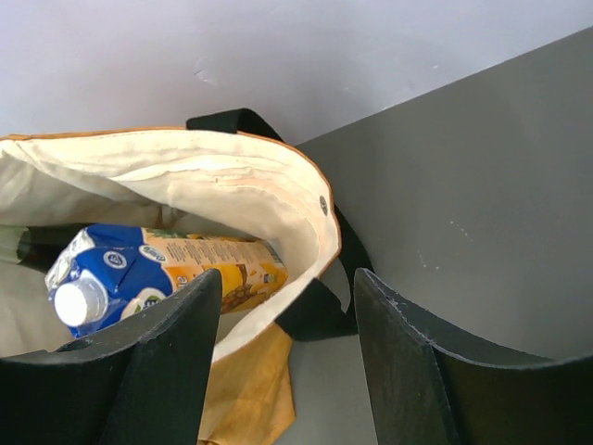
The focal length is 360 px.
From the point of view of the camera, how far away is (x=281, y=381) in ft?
1.30

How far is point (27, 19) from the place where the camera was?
0.820ft

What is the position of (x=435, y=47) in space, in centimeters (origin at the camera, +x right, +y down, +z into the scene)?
(13.3, -17.0, 34.4)

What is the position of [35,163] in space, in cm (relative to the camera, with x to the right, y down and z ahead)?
(-16.5, -3.9, 22.8)

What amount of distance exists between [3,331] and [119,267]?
6.82 inches

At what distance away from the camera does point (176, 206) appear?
0.32 metres

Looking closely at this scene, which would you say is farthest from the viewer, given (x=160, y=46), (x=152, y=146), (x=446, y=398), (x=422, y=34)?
(x=422, y=34)

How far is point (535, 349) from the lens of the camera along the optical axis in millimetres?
322

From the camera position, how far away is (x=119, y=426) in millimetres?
64

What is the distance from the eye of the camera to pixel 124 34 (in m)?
0.27

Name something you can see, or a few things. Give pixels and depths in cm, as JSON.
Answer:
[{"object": "carton", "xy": [162, 269], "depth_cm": 27.8}]

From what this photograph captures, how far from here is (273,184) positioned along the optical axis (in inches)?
10.91

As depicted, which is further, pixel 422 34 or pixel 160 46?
pixel 422 34

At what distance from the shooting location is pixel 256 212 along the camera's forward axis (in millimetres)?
343

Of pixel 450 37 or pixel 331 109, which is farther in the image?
pixel 331 109

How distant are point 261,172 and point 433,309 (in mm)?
227

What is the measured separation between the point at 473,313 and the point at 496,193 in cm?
12.1

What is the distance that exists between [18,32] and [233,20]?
0.15 m
